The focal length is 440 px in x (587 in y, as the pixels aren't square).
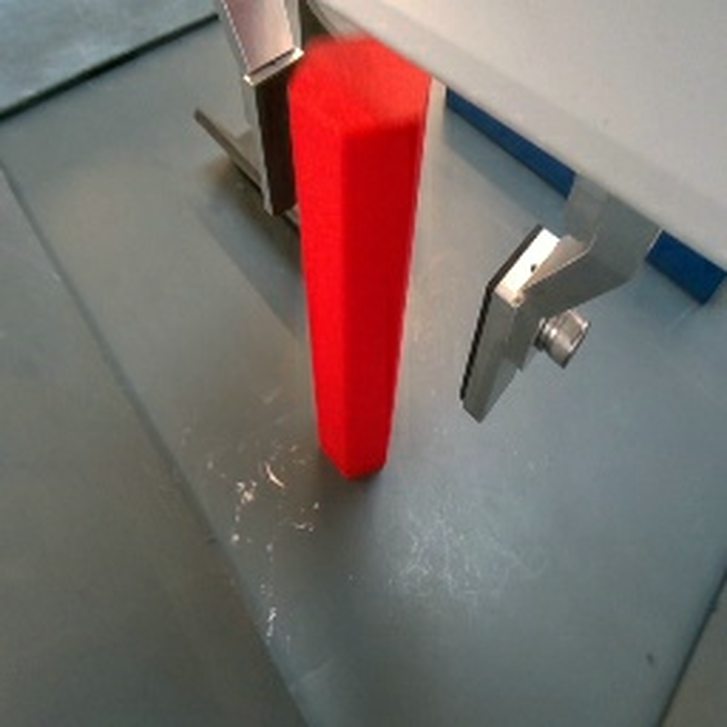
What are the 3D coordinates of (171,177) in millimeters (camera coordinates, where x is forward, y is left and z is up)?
(337, 140, 107)

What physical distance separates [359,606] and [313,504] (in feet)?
0.142

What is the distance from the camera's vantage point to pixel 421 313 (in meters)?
0.278

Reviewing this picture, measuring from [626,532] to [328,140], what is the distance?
0.204m

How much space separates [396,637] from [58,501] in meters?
0.147

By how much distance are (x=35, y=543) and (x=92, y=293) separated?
161 millimetres

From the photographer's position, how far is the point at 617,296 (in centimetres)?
28.4

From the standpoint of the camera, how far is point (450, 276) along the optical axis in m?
0.292

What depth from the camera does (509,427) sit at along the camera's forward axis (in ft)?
0.795

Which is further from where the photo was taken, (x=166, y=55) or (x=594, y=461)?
(x=166, y=55)

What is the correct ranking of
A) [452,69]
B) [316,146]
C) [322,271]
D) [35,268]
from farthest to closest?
[35,268] → [322,271] → [316,146] → [452,69]

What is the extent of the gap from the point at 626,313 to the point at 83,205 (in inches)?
14.92

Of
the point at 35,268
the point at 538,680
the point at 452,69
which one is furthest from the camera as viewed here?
the point at 35,268

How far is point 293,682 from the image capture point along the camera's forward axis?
0.188 metres

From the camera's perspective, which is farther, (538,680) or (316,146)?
(538,680)

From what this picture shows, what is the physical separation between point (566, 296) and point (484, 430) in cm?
14.7

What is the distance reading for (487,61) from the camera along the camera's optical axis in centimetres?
7.2

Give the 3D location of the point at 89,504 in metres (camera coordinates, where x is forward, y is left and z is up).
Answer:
(0.181, 0.110, -0.044)

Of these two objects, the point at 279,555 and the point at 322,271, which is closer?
the point at 322,271

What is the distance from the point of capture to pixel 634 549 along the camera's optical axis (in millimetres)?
213

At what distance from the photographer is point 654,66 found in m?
0.056

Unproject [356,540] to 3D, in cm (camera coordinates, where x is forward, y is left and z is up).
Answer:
(21.5, -0.1, -6.5)

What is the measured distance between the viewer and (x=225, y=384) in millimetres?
254
